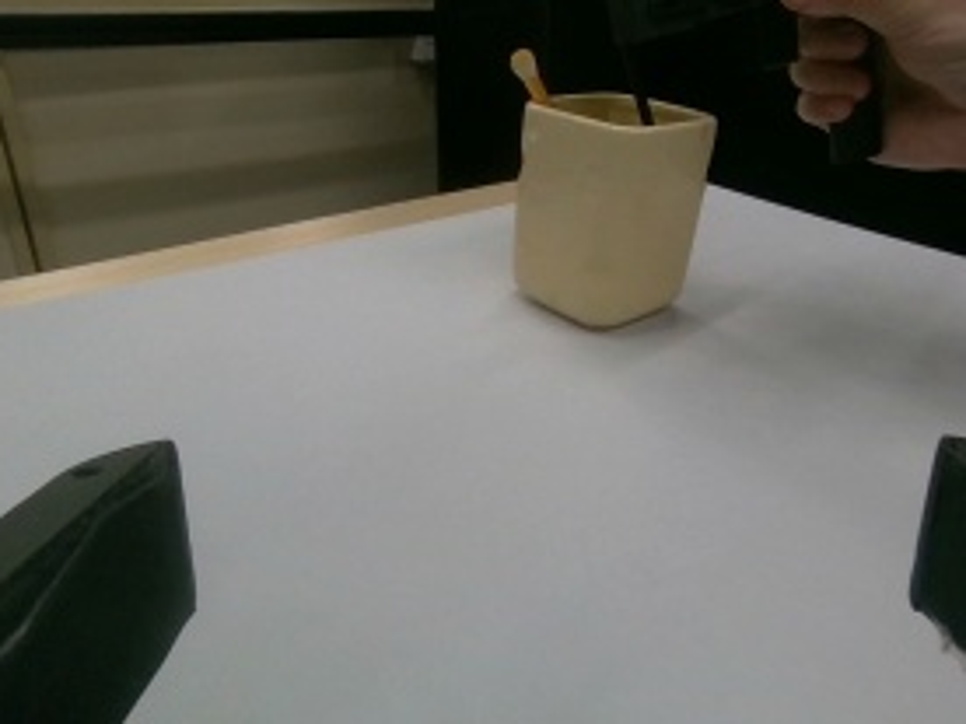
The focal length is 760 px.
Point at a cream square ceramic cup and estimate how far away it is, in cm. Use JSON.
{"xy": [614, 180], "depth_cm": 37.4}
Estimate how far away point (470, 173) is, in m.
1.442
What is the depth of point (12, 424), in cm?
31.3
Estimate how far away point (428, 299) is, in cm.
44.7
